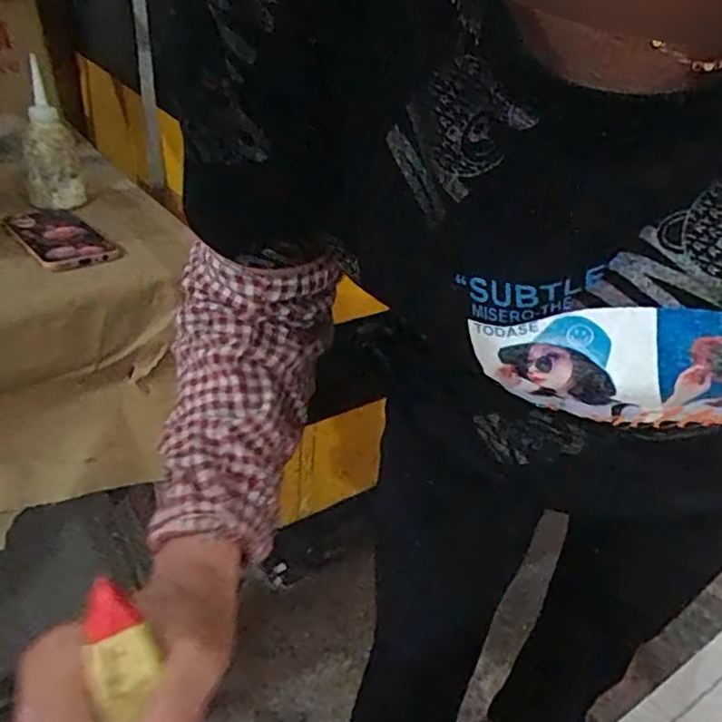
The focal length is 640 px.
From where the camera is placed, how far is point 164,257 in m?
0.670

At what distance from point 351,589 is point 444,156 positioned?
3.746 feet

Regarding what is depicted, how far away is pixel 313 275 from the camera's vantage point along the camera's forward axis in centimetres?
40.0

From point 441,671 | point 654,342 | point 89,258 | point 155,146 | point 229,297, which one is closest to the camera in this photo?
point 654,342

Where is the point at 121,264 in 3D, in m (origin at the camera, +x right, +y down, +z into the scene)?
(-0.243, -0.098, 0.644)

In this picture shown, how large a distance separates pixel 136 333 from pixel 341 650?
2.563ft

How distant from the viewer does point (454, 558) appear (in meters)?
1.097

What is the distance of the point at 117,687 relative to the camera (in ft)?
0.771

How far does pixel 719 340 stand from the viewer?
0.223m

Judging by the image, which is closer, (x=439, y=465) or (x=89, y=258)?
(x=89, y=258)

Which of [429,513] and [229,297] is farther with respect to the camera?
[429,513]

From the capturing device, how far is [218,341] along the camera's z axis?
0.389 m

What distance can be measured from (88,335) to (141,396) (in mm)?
92

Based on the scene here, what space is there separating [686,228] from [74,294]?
53.5cm

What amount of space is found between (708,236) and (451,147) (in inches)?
3.58

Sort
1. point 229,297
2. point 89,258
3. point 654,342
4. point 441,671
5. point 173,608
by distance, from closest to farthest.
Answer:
point 654,342 → point 173,608 → point 229,297 → point 89,258 → point 441,671

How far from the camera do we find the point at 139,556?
1224 millimetres

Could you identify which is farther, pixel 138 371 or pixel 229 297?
pixel 138 371

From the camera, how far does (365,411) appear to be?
1125 mm

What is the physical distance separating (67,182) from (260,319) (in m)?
0.489

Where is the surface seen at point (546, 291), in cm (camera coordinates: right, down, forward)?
(6.8, -2.5, 23.2)

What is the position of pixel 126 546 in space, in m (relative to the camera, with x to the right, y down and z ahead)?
(-0.446, 0.353, 1.208)

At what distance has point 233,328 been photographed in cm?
39.6
